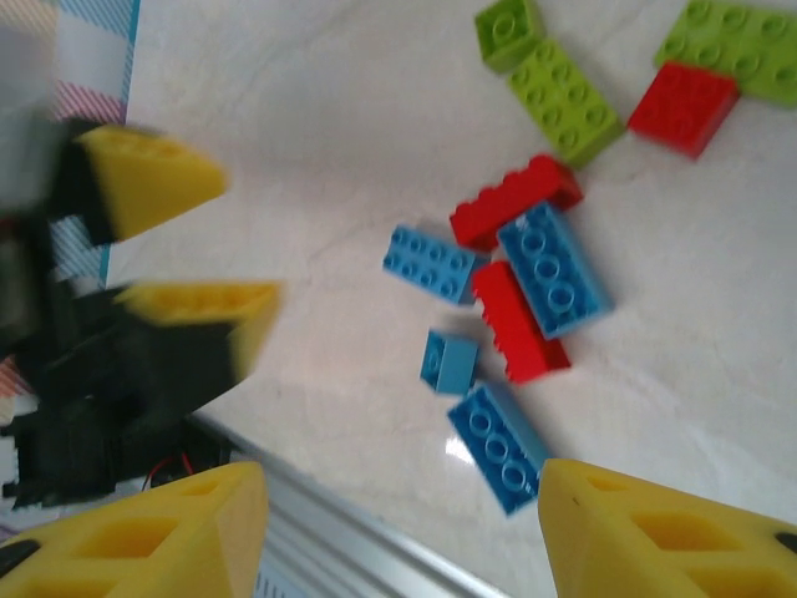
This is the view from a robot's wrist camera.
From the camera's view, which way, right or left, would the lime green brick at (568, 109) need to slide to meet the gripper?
left
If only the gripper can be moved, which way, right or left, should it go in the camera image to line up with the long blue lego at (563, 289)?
right
